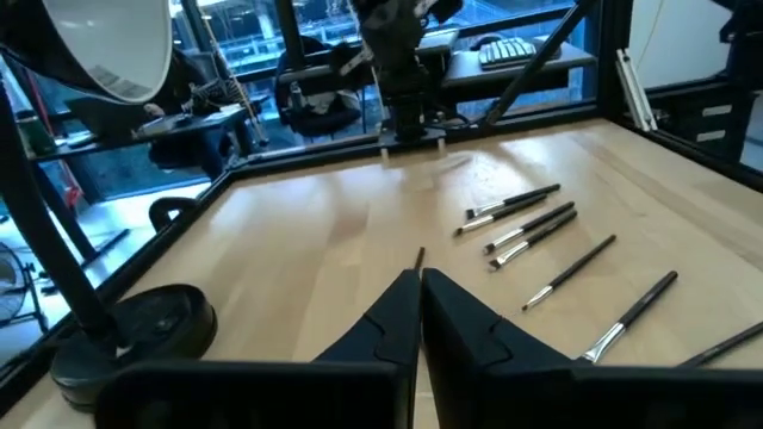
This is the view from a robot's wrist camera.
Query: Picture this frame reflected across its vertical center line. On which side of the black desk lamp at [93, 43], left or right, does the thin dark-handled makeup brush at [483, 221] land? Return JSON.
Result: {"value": "left"}
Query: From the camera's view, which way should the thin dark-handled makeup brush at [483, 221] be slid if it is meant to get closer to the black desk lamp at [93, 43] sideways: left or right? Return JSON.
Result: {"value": "left"}
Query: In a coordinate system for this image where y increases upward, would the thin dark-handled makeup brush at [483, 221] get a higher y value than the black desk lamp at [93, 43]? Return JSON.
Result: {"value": "no"}
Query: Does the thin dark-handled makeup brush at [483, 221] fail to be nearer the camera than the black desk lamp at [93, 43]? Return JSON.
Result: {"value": "yes"}
